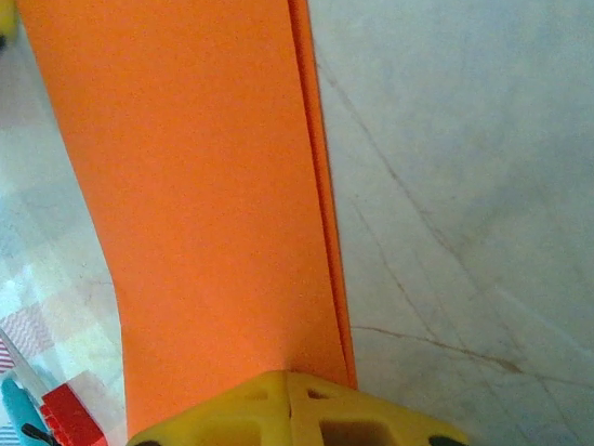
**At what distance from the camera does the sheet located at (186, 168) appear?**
78 mm.

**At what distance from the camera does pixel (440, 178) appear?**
45 mm.

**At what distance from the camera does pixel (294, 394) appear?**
76 mm.

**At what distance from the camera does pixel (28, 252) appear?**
207 mm.

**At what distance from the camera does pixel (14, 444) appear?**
567 mm.

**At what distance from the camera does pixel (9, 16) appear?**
107 mm.

